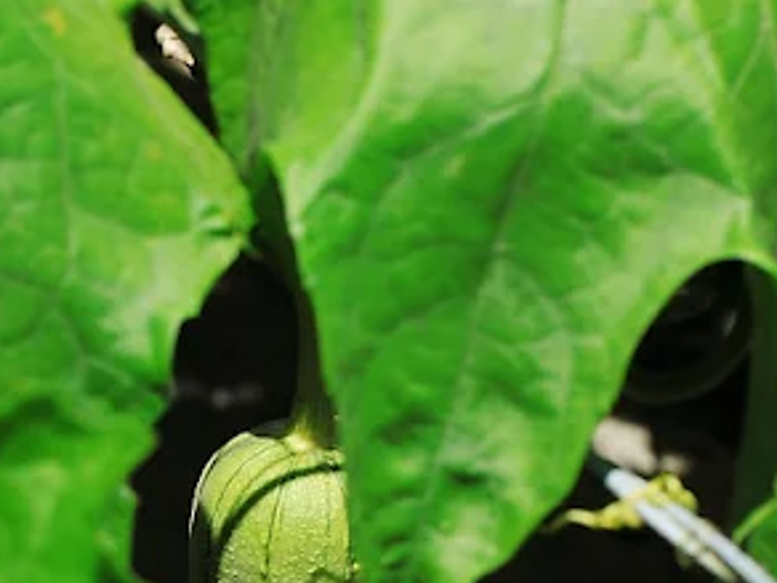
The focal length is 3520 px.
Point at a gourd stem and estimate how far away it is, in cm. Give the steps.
Pixel: (310, 382)
Edge pixels: (302, 286), (317, 445)
Size in the image = √((317 − 302)² + (445 − 286)²) = 160 px
Actual size ≈ 4.8 cm
Distance from the camera = focal length × actual size / size in the image = 3520 × 4.8 / 160 = 105.6 cm
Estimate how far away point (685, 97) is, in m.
0.963
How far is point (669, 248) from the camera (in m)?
0.955
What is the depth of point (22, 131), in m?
0.968
